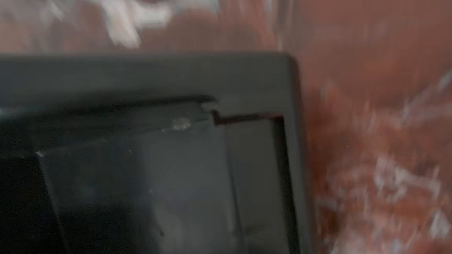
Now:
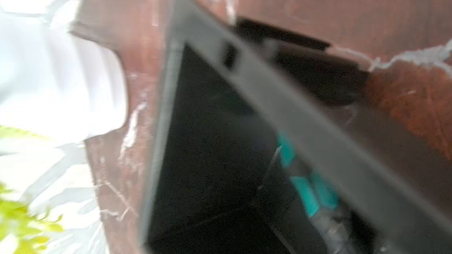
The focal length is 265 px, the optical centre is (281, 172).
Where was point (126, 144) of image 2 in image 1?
out of view
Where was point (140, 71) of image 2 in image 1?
out of view
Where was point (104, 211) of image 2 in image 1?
out of view
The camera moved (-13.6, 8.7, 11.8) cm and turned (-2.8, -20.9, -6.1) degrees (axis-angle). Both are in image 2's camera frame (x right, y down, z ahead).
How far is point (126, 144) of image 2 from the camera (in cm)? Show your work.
In image 1: out of view, so can't triangulate
Estimated depth ≈ 34.2 cm
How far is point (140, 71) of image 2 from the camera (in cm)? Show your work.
In image 1: out of view, so can't triangulate
Estimated depth ≈ 28.2 cm
